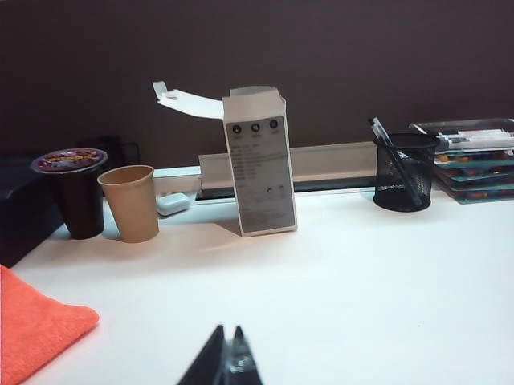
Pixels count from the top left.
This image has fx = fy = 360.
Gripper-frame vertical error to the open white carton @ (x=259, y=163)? It's 11.3 cm down in the gripper's frame.
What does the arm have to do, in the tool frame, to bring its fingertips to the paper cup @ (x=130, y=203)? Shift 17.3 cm left, 16.9 cm down and 35.6 cm forward.
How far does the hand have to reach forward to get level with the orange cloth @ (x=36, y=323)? The orange cloth @ (x=36, y=323): 18.5 cm.
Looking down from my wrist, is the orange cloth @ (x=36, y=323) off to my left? Yep
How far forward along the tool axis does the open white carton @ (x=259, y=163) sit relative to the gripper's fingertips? About 36.3 cm.
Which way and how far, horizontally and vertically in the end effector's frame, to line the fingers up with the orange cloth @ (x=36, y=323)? It's 21.6 cm left and 20.7 cm down.
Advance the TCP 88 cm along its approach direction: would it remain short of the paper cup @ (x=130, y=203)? Nope
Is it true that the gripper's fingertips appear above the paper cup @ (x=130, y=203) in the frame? Nope.
